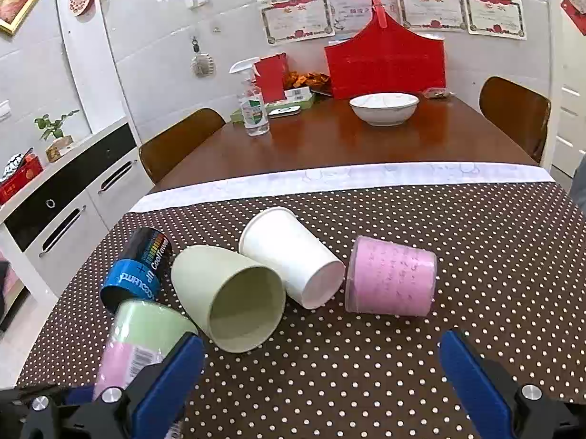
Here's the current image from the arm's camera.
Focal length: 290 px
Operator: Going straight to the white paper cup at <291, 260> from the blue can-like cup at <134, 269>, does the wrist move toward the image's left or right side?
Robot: right
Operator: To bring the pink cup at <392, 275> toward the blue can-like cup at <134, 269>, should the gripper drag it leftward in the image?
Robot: yes
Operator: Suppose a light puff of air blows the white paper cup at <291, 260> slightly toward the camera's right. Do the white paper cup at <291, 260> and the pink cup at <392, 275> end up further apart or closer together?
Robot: closer together
